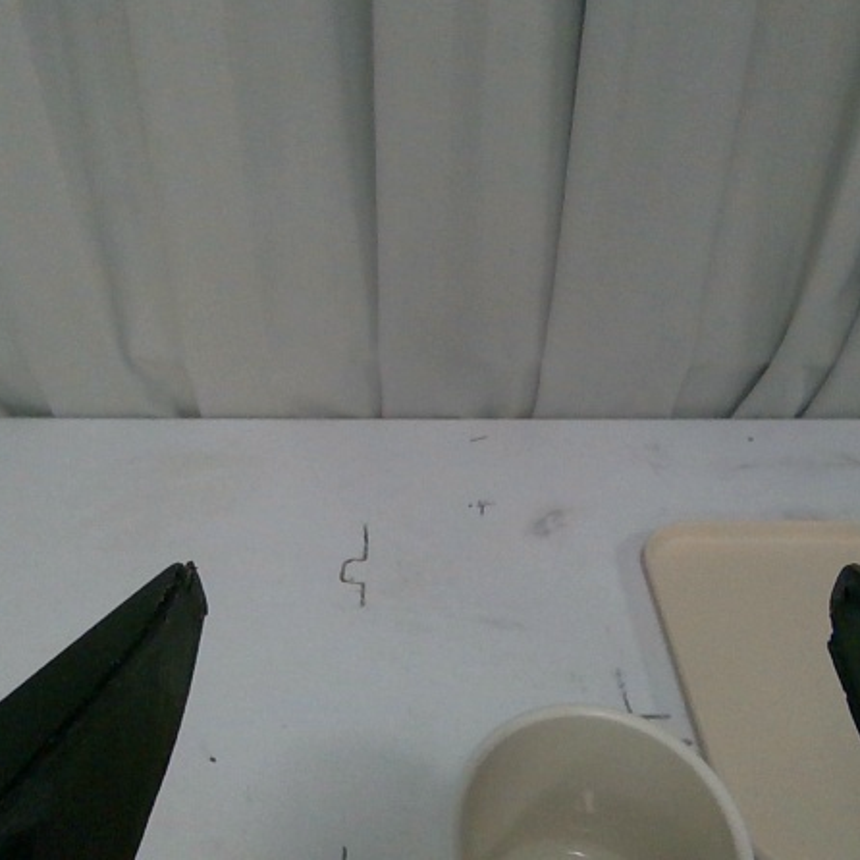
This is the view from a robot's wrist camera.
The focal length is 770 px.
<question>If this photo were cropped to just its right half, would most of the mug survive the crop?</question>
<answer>Yes.</answer>
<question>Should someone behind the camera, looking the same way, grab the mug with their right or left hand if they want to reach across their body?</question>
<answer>Left.</answer>
